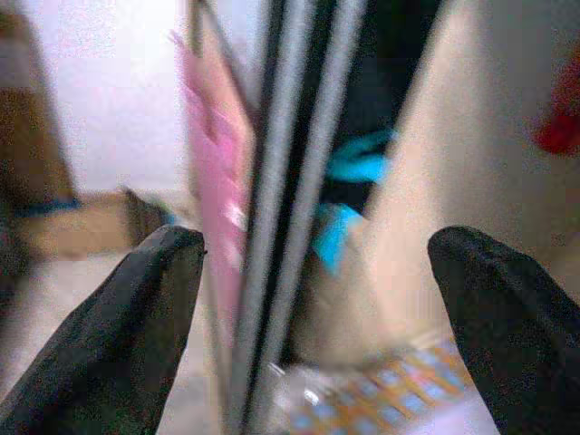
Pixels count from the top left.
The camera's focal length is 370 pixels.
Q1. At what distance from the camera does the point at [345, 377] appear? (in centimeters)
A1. 68.3 centimeters from the camera.

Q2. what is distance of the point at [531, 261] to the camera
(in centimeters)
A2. The point at [531, 261] sits about 7.4 centimeters away.

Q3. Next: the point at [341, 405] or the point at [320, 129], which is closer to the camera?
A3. The point at [320, 129] is closest.

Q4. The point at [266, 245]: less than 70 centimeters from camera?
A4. Yes.

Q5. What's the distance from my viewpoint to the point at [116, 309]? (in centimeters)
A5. 6.1 centimeters.

